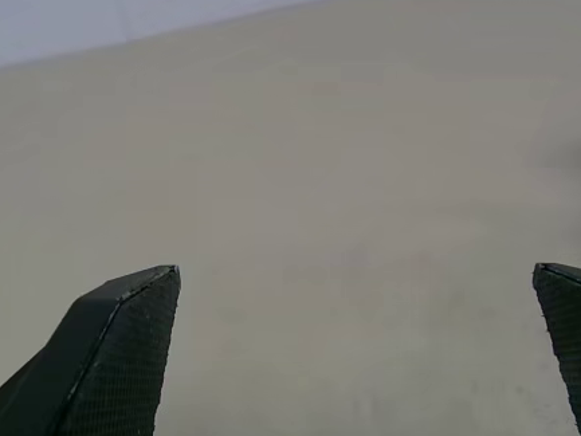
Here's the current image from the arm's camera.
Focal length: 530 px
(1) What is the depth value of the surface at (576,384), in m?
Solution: 0.087
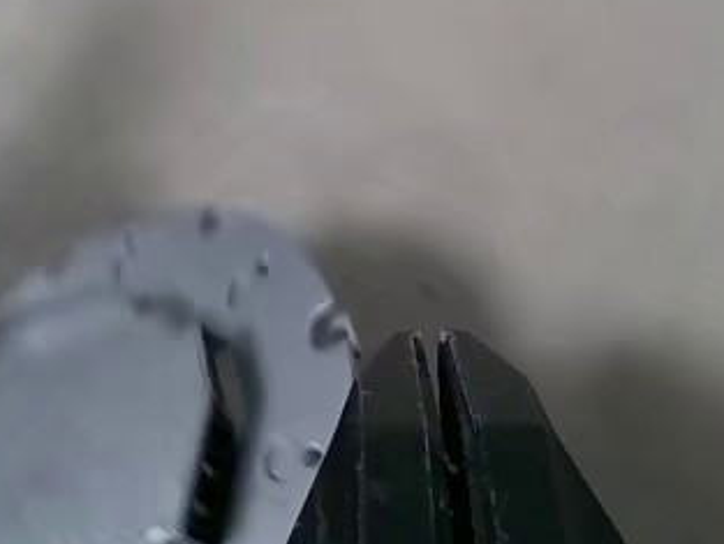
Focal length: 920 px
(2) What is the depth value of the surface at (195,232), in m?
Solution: 0.129
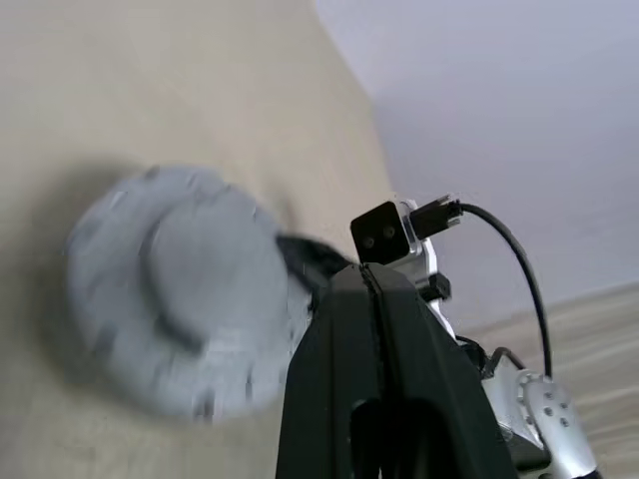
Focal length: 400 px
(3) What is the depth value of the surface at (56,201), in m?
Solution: 0.127
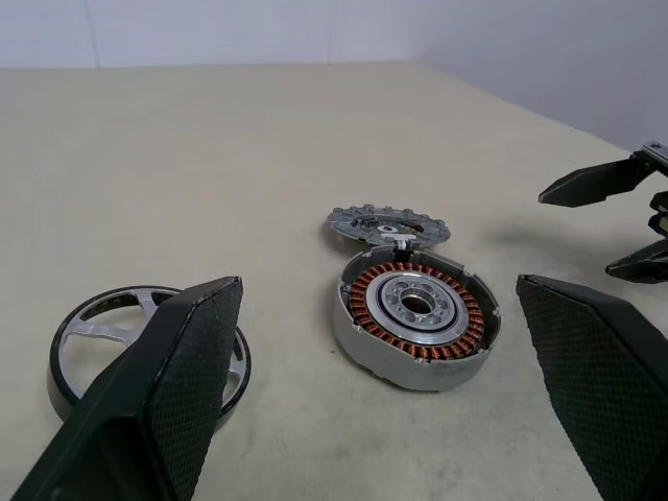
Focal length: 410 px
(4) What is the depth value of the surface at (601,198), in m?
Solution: 0.289
